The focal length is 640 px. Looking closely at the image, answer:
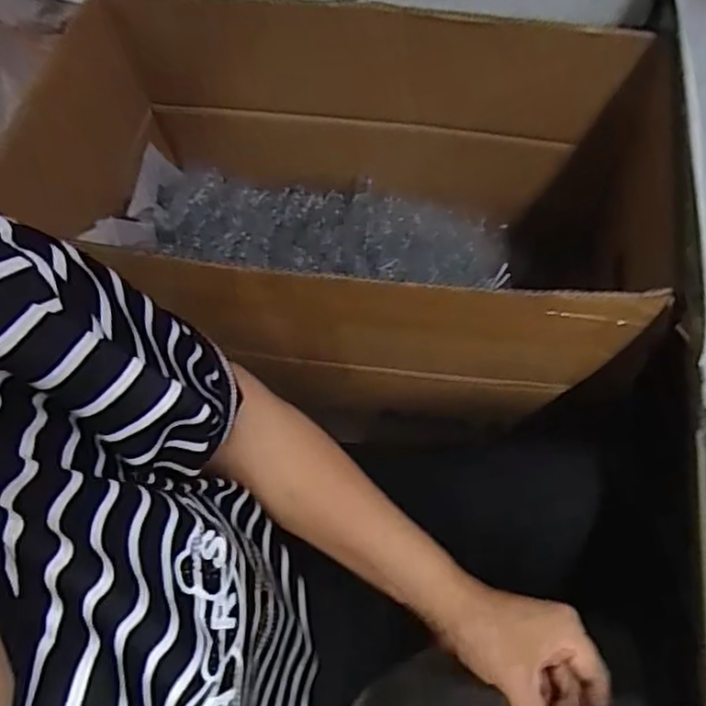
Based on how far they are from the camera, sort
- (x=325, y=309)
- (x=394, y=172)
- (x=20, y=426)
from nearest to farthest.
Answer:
1. (x=20, y=426)
2. (x=325, y=309)
3. (x=394, y=172)

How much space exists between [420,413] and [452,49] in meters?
0.401

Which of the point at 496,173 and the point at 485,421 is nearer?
the point at 485,421

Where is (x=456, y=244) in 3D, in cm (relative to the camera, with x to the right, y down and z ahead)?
(14.7, -15.2, 87.9)

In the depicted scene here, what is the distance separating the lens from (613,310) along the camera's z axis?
487 millimetres

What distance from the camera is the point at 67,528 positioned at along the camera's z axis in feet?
0.818

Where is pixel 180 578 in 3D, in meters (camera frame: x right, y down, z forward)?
(-0.076, 0.102, 0.297)

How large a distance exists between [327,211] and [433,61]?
0.819ft

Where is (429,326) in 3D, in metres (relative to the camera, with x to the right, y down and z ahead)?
(0.067, -0.023, 0.543)

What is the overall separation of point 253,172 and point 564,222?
43.2 cm

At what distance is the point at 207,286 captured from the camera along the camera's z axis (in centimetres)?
54.7

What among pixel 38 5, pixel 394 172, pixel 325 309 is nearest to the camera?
pixel 325 309

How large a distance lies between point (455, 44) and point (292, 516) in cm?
50.7

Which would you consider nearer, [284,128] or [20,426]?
[20,426]

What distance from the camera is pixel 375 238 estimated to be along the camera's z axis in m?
0.854

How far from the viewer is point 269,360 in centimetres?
65.1

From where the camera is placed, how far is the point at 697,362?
424mm

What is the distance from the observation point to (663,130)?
2.248 feet

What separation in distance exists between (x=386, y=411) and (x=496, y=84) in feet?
1.285

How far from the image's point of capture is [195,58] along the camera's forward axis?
0.740 meters

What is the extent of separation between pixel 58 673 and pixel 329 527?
0.681 ft

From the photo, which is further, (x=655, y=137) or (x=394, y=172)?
(x=394, y=172)

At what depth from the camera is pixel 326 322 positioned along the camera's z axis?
0.562 metres
